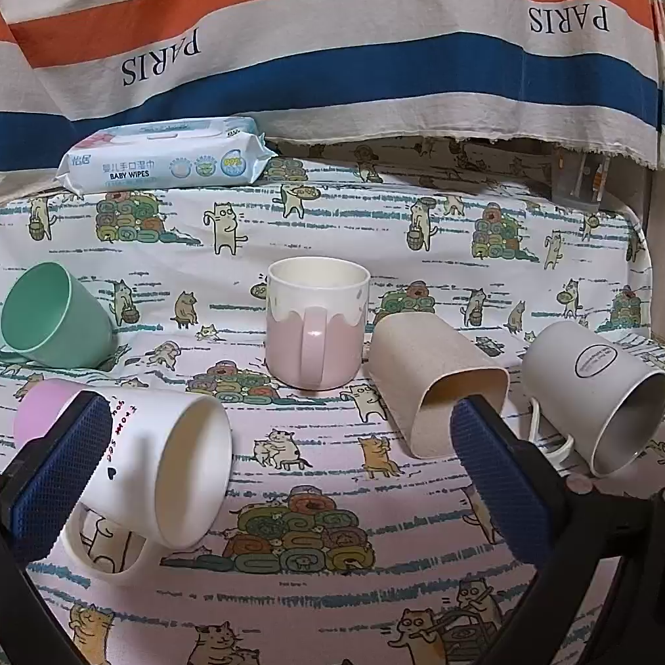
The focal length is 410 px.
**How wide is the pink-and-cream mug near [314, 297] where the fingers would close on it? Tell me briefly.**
My estimate is 0.076 metres.

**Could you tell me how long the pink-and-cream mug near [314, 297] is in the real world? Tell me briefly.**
I make the pink-and-cream mug near [314, 297] about 0.116 metres.

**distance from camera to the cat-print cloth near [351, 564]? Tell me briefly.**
About 0.162 metres.

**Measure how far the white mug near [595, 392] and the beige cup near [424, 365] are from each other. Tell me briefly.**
It's about 0.121 metres.

